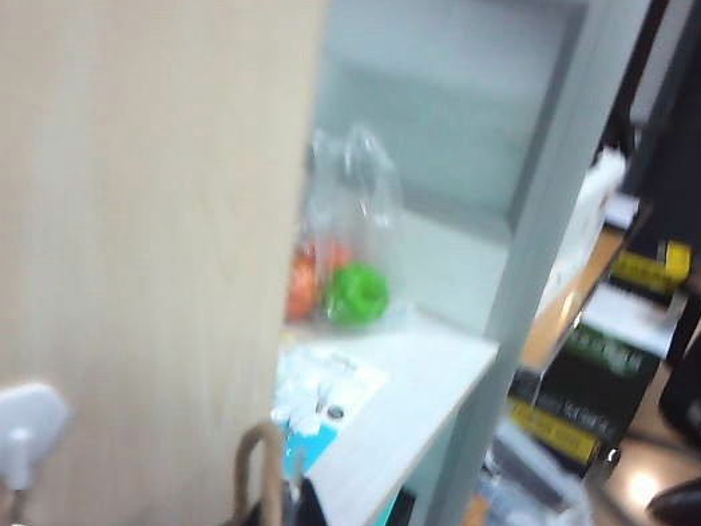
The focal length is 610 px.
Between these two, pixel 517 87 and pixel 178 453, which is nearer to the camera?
pixel 178 453

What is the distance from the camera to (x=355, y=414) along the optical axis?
612mm

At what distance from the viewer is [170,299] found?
21.7 centimetres

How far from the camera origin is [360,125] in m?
0.781

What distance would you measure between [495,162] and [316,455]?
1.274ft

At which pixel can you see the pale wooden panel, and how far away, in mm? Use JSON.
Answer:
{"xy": [115, 201], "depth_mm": 187}

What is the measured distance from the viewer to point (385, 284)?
74.0 cm

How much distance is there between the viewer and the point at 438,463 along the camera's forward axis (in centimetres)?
89.6

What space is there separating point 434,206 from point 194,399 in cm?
55.5

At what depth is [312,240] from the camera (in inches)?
29.03

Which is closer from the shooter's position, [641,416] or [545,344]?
[545,344]

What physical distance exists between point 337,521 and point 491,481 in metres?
0.979

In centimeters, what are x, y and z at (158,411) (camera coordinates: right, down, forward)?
(-7.3, 5.7, 23.3)

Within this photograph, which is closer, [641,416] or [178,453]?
[178,453]

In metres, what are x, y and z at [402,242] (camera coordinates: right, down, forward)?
(0.068, -0.027, 0.801)

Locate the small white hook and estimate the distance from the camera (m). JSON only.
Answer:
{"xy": [10, 441], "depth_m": 0.183}

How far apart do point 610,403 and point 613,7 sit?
996 millimetres

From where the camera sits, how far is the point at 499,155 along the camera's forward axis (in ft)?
2.317

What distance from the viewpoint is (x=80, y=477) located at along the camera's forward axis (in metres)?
0.216
